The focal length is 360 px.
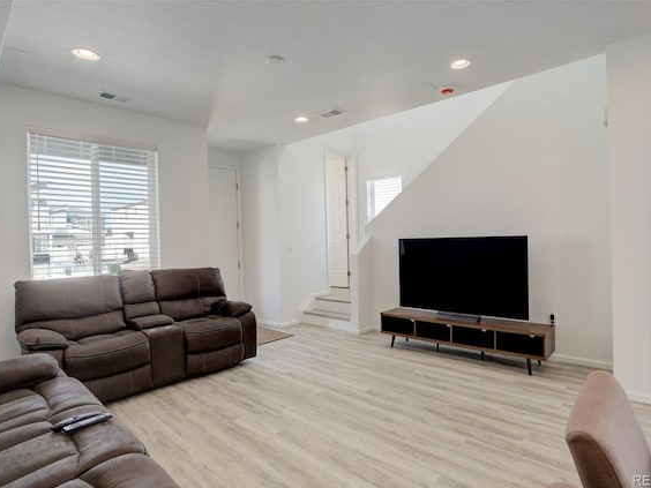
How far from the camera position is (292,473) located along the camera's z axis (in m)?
2.02

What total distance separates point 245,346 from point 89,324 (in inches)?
56.3

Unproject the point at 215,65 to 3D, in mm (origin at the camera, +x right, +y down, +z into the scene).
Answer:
(-886, -1444, 2952)

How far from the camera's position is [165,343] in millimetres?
3345

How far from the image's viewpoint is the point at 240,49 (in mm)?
2693

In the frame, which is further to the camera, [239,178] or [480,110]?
[239,178]

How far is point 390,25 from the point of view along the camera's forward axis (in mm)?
2408

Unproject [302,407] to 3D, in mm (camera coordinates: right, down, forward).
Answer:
(-172, 1281, 2830)

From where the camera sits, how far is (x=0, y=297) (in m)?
3.25

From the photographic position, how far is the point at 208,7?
2.21 metres

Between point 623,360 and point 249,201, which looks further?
point 249,201

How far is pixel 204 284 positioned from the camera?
4.22m

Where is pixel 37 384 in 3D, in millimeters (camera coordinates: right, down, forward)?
(-1722, 844, 2227)

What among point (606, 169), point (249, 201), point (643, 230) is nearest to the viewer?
point (643, 230)

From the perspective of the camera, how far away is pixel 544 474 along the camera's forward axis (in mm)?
1889

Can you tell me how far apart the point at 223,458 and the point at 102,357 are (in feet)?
4.74

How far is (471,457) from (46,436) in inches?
85.5

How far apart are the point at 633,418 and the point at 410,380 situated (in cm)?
249

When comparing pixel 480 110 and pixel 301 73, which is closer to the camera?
pixel 301 73

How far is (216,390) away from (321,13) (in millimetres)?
3068

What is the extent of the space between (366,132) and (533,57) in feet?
11.5

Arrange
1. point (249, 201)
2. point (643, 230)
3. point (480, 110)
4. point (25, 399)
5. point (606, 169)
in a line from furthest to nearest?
1. point (249, 201)
2. point (480, 110)
3. point (606, 169)
4. point (643, 230)
5. point (25, 399)

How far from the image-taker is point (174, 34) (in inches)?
98.1
